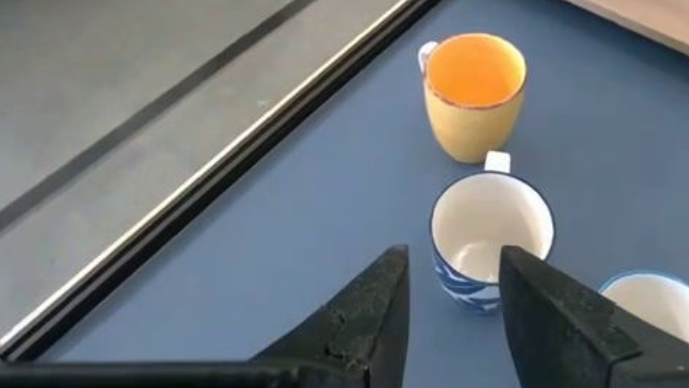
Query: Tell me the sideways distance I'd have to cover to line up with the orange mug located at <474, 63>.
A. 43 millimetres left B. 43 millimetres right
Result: B
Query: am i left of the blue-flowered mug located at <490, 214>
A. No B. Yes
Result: B
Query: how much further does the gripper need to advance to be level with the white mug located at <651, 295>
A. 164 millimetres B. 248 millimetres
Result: A
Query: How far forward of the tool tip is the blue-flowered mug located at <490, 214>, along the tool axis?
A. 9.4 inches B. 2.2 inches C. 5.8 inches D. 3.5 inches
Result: A
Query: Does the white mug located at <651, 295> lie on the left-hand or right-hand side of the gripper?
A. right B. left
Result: A
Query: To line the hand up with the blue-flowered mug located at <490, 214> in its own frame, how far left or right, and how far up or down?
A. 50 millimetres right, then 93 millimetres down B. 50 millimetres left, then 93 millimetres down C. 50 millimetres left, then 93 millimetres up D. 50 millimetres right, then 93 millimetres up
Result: A
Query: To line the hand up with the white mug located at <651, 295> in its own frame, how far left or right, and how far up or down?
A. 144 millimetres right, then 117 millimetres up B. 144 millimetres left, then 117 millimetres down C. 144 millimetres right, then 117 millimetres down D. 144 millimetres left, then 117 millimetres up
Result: C
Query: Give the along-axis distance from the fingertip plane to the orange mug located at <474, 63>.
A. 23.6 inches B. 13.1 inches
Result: B
